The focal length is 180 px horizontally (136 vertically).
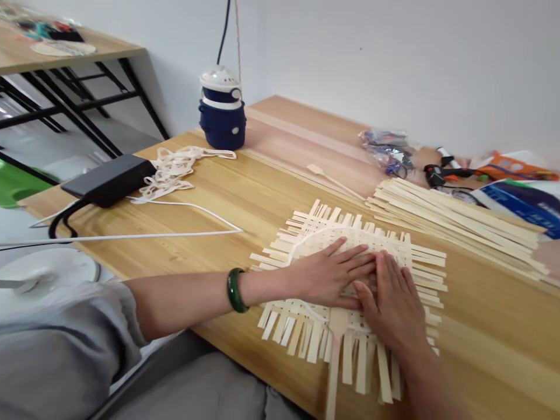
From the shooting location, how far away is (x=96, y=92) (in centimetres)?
132.5

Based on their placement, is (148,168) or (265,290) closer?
(265,290)

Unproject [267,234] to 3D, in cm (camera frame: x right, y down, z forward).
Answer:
(-2.3, 5.8, 33.4)

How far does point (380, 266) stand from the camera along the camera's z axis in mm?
295

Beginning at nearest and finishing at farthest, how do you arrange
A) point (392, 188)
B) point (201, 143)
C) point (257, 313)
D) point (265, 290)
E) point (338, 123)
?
point (265, 290) < point (257, 313) < point (392, 188) < point (201, 143) < point (338, 123)

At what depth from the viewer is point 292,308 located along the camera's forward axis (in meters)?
0.266

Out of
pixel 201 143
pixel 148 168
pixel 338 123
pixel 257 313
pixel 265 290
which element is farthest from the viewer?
pixel 338 123

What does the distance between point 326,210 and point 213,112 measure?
0.344 m

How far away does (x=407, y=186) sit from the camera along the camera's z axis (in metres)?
0.419

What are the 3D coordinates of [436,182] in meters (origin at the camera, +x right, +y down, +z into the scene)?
(0.386, -0.091, 0.459)

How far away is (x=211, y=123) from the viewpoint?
38.8cm

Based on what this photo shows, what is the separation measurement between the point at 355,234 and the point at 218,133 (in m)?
0.404

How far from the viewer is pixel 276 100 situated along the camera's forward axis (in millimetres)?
637

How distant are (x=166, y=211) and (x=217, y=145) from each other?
0.239 meters

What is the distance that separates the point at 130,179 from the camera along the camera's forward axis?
0.345 metres

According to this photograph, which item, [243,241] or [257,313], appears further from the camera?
[243,241]

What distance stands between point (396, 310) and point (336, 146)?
51.2 centimetres

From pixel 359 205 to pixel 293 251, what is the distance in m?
0.205

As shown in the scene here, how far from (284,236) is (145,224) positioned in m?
0.249

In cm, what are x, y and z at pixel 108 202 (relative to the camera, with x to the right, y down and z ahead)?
(-31.3, -1.8, 33.3)

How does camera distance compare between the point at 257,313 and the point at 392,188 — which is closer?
the point at 257,313

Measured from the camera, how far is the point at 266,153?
47.4cm

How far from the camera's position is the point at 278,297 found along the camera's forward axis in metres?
0.228
